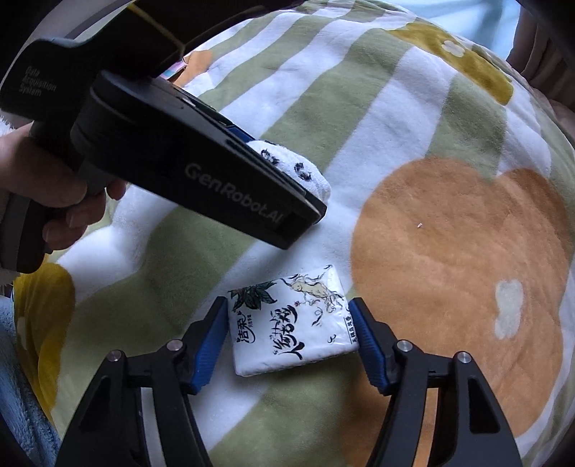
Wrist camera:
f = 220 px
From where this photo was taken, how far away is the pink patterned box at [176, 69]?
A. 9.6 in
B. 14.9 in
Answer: A
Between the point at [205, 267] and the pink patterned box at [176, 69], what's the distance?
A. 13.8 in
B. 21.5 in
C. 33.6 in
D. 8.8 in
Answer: A
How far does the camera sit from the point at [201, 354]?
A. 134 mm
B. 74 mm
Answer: B
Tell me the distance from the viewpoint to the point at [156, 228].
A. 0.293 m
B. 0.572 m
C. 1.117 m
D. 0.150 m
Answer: D
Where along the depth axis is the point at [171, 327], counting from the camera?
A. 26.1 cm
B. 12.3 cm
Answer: B
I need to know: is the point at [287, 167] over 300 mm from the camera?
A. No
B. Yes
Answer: A
